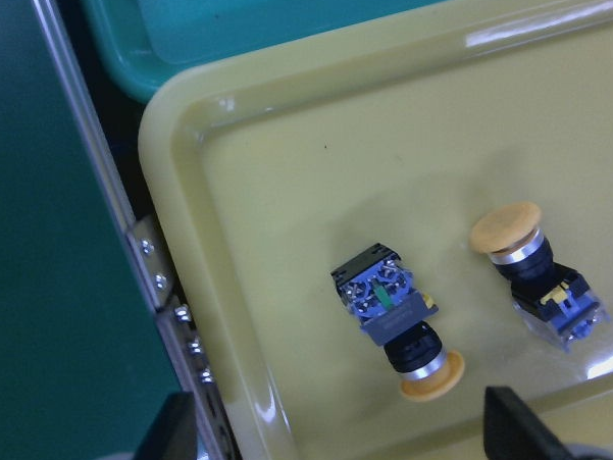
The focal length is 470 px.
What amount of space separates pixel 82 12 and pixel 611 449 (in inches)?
14.37

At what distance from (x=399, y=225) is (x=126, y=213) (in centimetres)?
14.2

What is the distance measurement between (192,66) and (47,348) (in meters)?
0.14

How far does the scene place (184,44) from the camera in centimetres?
23.2

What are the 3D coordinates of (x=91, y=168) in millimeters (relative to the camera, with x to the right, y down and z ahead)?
(-78, -22, 171)

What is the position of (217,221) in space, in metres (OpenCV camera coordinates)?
(-0.046, -0.004, 0.245)

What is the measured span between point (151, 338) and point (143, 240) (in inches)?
1.51

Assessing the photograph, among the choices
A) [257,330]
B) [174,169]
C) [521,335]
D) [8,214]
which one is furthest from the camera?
[521,335]

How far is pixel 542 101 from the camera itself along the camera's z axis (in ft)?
0.84

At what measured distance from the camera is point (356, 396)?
0.28 meters

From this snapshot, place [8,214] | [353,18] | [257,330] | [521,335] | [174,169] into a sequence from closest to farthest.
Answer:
[8,214], [174,169], [353,18], [257,330], [521,335]

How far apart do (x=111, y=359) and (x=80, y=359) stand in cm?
1.2

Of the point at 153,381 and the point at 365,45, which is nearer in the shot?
the point at 153,381

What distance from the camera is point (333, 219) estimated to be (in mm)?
255

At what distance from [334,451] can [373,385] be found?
0.05 metres

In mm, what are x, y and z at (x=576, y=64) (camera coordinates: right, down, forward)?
(146, -89, 256)

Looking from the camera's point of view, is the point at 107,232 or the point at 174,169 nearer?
the point at 107,232

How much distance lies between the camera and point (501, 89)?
254 mm

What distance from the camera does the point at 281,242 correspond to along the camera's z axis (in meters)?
0.25

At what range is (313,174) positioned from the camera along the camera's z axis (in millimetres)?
249

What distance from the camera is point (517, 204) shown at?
250 millimetres

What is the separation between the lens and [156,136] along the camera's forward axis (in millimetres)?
209

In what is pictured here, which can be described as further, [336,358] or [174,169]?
[336,358]
